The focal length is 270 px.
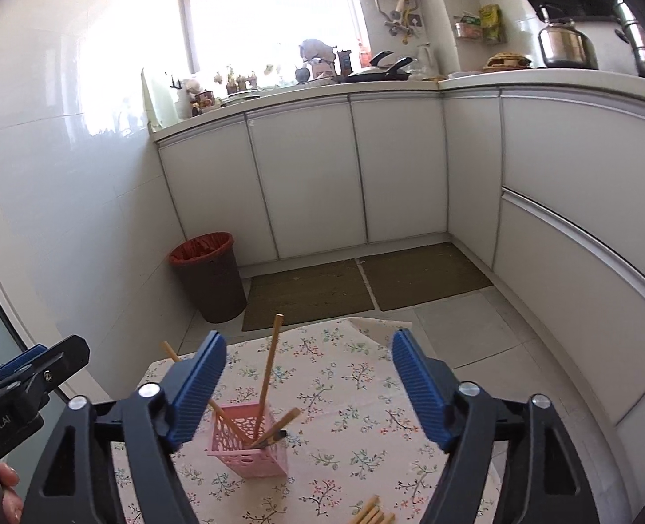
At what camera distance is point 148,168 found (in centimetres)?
86.1

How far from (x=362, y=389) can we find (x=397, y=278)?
753 millimetres

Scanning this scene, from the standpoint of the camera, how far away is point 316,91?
34.93 inches

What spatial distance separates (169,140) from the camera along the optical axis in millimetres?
913

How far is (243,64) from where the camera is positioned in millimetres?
1292

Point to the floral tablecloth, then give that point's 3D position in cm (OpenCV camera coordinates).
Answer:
[350, 394], at (4.8, 21.3, 40.5)

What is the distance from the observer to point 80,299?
18.57 inches

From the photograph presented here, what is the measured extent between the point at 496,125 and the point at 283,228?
920 millimetres

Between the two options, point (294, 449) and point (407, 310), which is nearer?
point (294, 449)

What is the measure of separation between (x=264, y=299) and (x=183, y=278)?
354 mm

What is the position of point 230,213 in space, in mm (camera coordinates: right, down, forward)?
(-386, -204, 1099)

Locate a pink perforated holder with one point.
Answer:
(248, 442)

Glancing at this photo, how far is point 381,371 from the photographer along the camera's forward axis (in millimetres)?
437

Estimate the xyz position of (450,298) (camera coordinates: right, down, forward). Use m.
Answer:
(0.481, 0.135, 0.941)

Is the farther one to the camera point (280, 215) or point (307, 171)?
point (280, 215)

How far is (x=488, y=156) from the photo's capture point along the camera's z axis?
29.87 inches

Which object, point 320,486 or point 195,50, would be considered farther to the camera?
point 195,50

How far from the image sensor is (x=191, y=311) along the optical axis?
1076 millimetres

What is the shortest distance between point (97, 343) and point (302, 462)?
584mm
